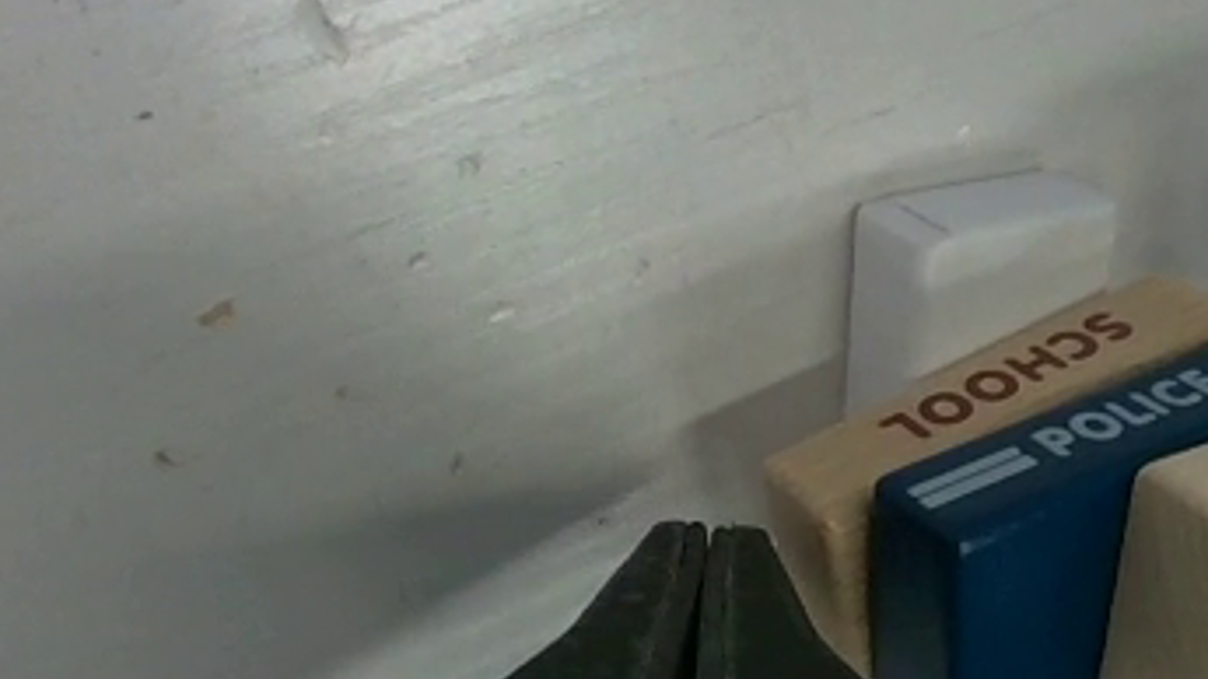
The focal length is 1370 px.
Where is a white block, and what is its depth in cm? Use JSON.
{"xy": [954, 264], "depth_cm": 16.1}
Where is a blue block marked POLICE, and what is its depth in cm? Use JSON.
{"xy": [996, 533], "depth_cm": 13.9}
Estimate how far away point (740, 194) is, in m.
0.165
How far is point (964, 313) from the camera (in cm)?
16.4
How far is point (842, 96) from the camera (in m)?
0.166
